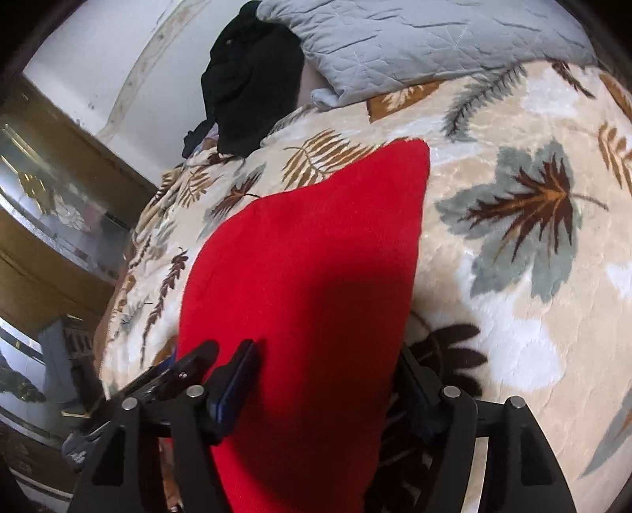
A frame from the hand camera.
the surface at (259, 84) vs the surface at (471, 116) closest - The surface at (471, 116).
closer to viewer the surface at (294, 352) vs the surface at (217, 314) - The surface at (294, 352).
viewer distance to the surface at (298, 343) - 111 mm.
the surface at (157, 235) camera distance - 552 mm.
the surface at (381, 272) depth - 124 mm.
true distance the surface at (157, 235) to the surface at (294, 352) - 641 mm.
